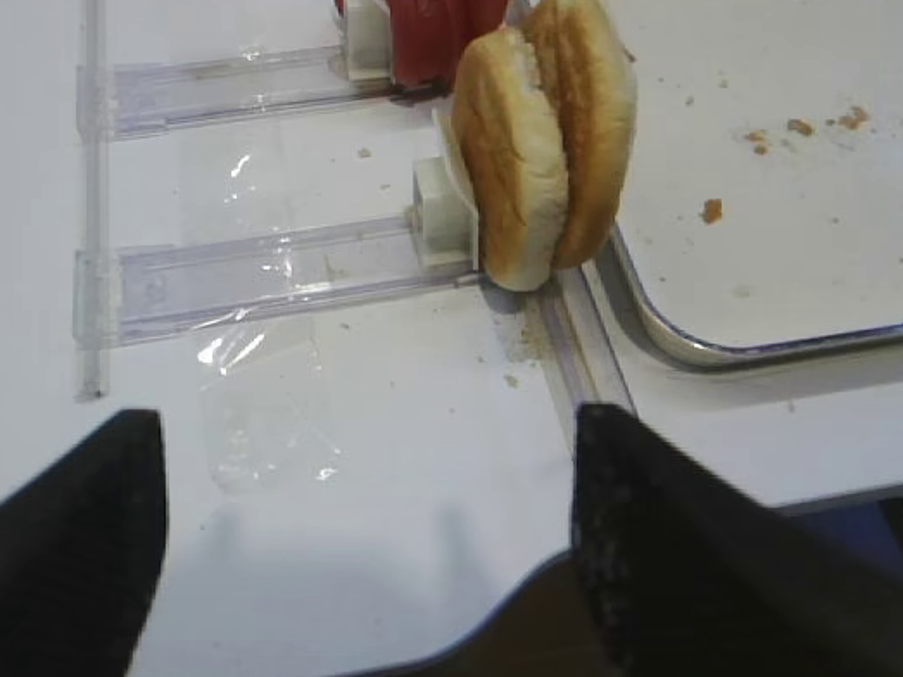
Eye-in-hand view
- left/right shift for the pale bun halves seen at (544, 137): Right by 2.1 inches.
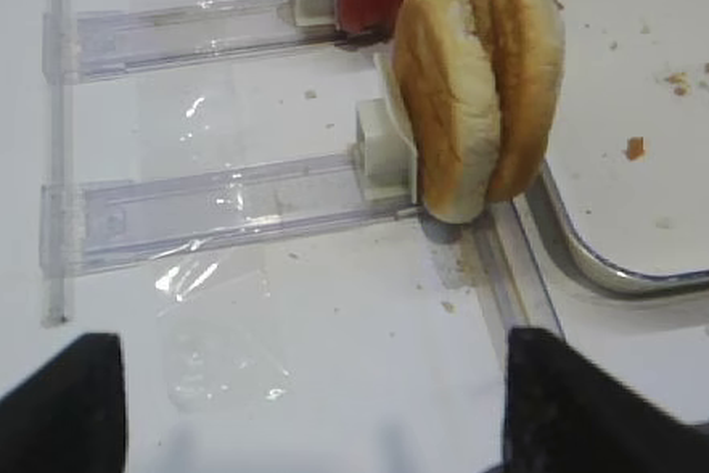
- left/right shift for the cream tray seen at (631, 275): Right by 4.6 inches.
